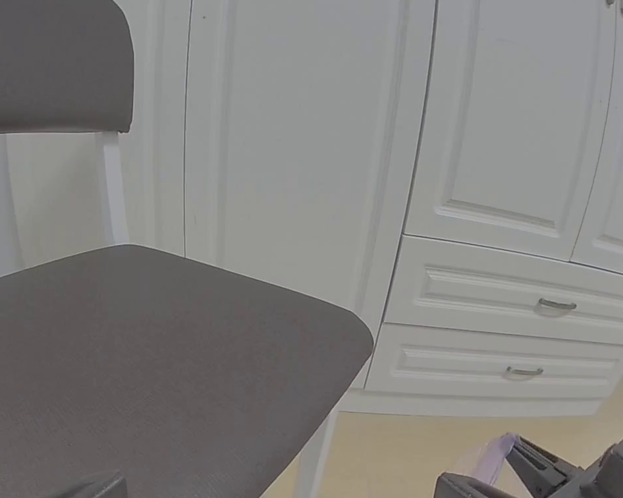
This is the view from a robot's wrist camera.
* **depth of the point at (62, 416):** 5 inches.
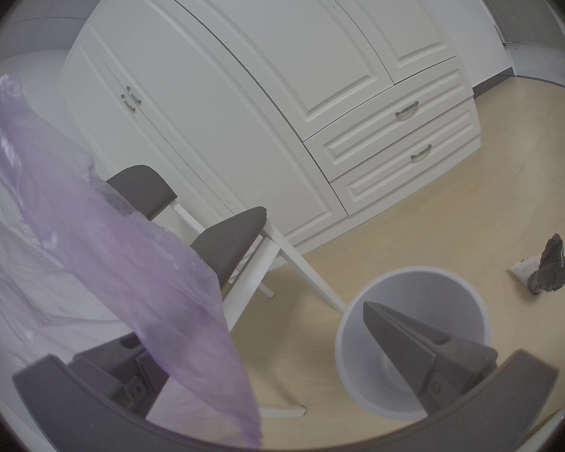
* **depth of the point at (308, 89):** 18 inches.
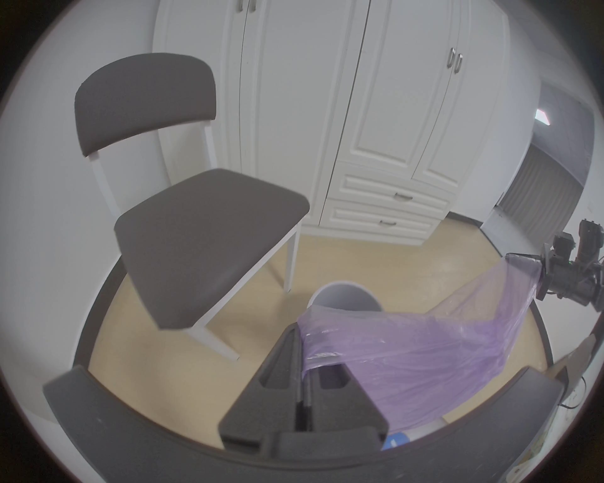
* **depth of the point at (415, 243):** 40 inches.
